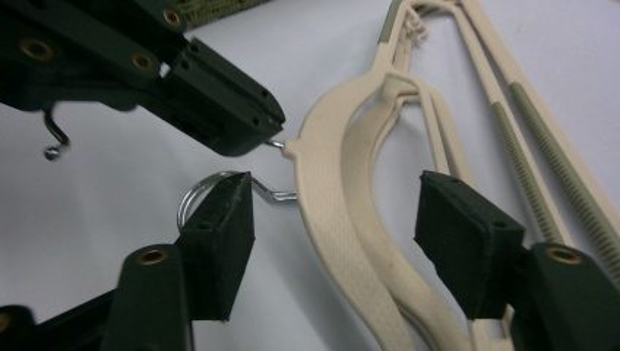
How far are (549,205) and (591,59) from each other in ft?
0.474

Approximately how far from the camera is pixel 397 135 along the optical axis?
0.633 feet

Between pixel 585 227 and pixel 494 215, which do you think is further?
pixel 585 227

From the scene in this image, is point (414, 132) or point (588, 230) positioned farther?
point (414, 132)

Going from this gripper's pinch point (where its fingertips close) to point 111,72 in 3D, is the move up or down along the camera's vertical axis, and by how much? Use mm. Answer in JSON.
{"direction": "up", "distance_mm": 34}

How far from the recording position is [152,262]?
0.062 m

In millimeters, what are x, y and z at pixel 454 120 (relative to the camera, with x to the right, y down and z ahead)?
(90, -34, 198)

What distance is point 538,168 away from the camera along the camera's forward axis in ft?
0.567

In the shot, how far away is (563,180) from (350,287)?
136mm

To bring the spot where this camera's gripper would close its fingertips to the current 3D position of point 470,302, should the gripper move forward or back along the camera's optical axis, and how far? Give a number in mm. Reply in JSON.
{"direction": "back", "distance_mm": 37}

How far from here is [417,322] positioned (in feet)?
0.420

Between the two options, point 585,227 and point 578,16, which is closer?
point 585,227

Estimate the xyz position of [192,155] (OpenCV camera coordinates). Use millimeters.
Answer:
(-71, -12, 192)

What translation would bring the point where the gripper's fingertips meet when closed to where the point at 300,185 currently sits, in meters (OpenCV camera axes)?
(-0.012, -0.003, 0.004)

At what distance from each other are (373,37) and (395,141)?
0.113 meters

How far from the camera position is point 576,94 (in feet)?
0.675

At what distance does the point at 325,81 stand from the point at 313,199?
13.6cm

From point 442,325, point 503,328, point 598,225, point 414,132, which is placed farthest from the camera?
point 414,132

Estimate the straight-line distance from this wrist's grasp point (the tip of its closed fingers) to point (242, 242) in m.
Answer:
0.040

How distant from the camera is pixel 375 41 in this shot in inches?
9.96

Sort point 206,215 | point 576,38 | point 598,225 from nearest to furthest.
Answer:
point 206,215 → point 598,225 → point 576,38

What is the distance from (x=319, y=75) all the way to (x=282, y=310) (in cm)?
16.3

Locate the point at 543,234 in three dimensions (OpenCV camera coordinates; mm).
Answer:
(112, 28, 151)

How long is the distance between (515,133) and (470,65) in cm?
7.0

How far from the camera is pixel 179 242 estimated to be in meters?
0.066

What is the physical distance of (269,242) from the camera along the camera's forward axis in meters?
0.156

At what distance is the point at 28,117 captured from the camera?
0.728 ft
